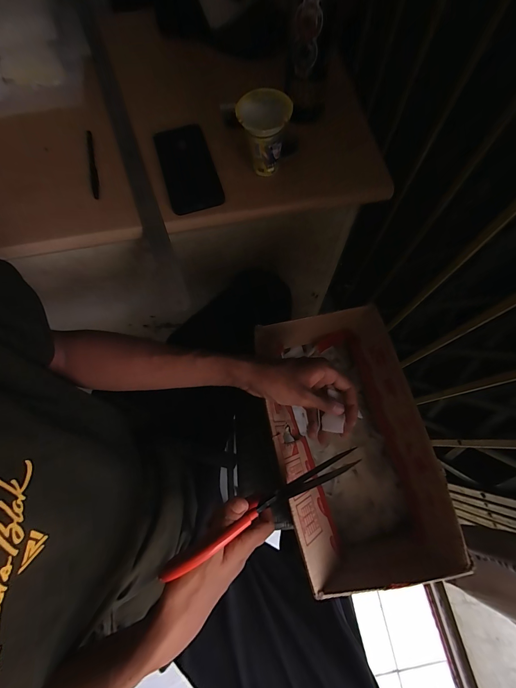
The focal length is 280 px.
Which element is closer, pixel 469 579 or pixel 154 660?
pixel 154 660

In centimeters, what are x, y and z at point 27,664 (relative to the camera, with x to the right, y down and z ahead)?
(-16.0, 22.2, 19.7)

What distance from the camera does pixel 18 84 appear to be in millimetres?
456

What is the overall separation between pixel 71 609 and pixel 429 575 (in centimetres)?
34.3

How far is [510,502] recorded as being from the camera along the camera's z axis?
49.3 cm

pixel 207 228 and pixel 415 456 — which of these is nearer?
pixel 415 456

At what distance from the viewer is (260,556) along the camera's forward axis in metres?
0.48

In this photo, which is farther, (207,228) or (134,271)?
(134,271)

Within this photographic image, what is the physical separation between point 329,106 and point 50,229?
48.8 cm

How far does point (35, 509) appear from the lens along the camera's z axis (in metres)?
0.20

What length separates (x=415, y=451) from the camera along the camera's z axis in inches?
13.87

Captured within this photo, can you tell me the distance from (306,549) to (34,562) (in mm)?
242

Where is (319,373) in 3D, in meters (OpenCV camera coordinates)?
(0.067, 0.032, 0.312)

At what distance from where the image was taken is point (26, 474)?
0.20m

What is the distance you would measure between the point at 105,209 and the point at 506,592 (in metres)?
0.72

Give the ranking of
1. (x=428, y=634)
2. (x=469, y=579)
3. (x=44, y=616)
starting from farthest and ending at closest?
(x=428, y=634), (x=469, y=579), (x=44, y=616)

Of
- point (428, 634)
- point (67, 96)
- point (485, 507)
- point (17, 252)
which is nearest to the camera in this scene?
point (17, 252)

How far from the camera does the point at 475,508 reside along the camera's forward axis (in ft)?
1.88

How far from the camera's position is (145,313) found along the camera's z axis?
65.6 cm

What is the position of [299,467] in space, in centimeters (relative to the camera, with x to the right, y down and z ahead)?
(5.2, 15.4, 35.5)

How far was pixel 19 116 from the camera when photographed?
1.567 ft

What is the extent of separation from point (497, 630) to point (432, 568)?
3.052 ft

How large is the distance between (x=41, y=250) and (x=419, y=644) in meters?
1.34
